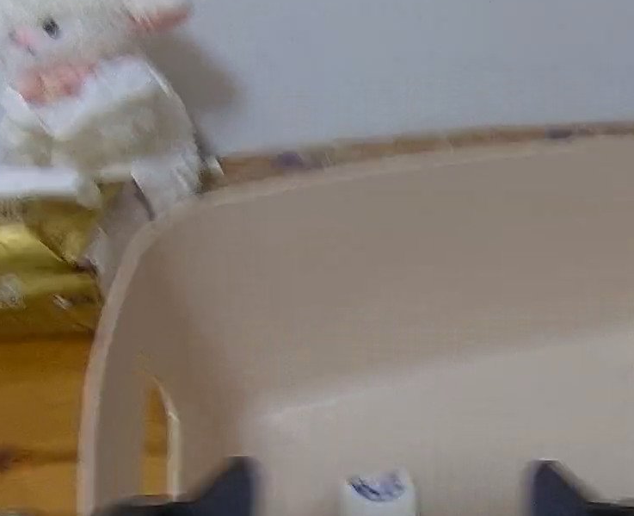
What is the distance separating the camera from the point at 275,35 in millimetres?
519

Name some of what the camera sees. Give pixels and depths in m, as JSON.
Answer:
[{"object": "crinkled gold foil packet", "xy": [15, 272], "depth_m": 0.364}]

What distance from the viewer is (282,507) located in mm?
255

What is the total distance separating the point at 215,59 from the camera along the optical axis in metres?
0.527

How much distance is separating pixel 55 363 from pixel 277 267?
0.179m

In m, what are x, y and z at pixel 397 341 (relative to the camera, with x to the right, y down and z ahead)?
(0.037, 0.039, 0.296)

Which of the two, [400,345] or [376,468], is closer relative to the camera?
[376,468]

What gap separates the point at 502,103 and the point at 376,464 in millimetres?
399

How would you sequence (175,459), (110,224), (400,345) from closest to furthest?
(175,459) → (400,345) → (110,224)

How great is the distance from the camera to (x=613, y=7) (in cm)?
51.0

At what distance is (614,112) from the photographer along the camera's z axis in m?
0.566

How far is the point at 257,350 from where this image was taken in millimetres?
285

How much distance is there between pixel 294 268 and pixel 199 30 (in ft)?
1.063

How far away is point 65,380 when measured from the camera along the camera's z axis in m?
0.347

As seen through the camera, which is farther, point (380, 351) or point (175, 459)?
point (380, 351)

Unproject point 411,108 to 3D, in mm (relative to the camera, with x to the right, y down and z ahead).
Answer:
(82, -134, 560)

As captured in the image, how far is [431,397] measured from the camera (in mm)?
296

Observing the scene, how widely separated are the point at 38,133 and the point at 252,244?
9.57 inches
